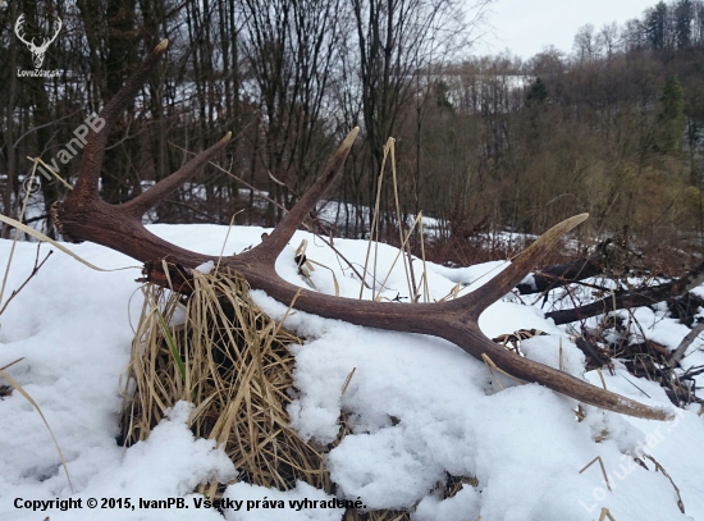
Prompt: What is the maximum extent of the shed deer antler, in cm? No need to be exact. Spell it out.
Response: seventy-eight centimetres

Prompt: Hey, how wide's the dry grass tuft, in cm? No need to be exact. Spell it out.
Response: twenty-two centimetres

Prompt: Along whichever side is longest, how long is the dry grass tuft, in cm? No need to be exact. Spell it out.
Response: thirty-one centimetres

